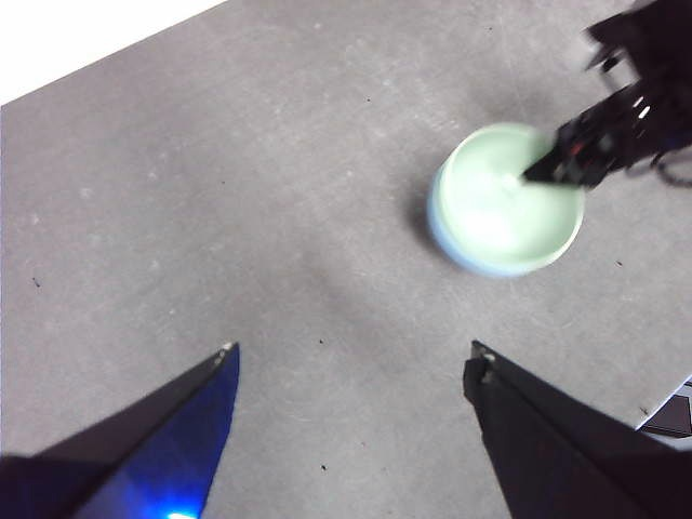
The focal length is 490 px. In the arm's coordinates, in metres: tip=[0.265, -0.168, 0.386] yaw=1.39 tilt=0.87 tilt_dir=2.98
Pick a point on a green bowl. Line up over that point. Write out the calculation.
Green bowl: pixel (501, 224)
Where the gripper would land: (367, 487)
Offset right in the picture ~ 0.144 m
Offset up in the picture ~ 0.240 m
Picture right, in the arm's axes = (cos(yaw), sin(yaw)) = (cos(1.39), sin(1.39)) = (0.180, 0.984)
Picture up, in the arm's axes = (-sin(yaw), cos(yaw)) = (-0.984, 0.180)
Move = offset right * picture right + offset up * picture up = 0.144 * (0.180, 0.984) + 0.240 * (-0.984, 0.180) = (-0.210, 0.185) m
New position = tip + move = (0.265, -0.168) + (-0.210, 0.185) = (0.055, 0.017) m
Length of the move = sqrt((-0.210)**2 + 0.185**2) = 0.280 m
Lined up already (within 0.02 m)? 0.280 >= 0.02, so no
